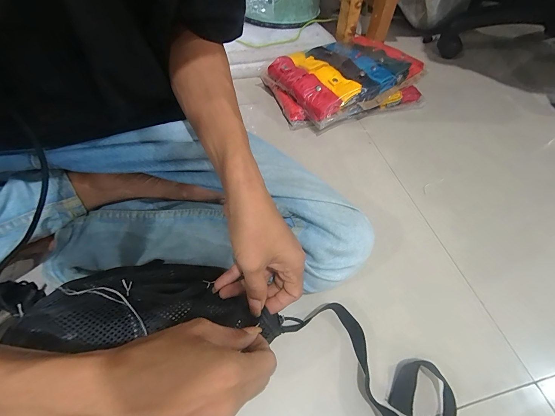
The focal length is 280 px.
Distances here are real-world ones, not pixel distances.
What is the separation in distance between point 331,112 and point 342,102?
0.090 feet

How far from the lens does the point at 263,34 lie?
0.702m

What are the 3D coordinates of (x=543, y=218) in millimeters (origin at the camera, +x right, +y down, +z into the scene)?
(547, 21, 570)

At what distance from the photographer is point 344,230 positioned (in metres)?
0.290

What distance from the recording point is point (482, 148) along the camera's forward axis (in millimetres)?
641

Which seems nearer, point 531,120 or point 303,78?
point 303,78

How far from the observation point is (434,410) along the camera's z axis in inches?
11.67

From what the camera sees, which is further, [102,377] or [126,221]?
[126,221]

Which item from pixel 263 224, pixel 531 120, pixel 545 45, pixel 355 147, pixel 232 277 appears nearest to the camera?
pixel 263 224

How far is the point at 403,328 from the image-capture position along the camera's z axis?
0.347m

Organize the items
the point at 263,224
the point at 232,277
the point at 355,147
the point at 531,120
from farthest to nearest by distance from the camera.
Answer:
the point at 531,120, the point at 355,147, the point at 232,277, the point at 263,224

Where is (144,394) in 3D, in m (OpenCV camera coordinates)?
(-0.085, 0.119, 0.176)

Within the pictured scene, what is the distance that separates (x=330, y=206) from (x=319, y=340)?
0.161 m

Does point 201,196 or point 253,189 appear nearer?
point 253,189

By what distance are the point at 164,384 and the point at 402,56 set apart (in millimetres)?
764

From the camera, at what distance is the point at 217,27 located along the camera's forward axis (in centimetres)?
29.4

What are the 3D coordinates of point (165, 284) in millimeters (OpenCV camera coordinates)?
(-113, 77, 278)

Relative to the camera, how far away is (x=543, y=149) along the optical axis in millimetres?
594

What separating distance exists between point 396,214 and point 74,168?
0.453m

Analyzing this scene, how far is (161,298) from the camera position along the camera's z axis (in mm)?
267

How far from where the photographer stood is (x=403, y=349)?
32.9cm

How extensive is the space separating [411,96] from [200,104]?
54.3cm

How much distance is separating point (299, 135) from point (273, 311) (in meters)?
0.384
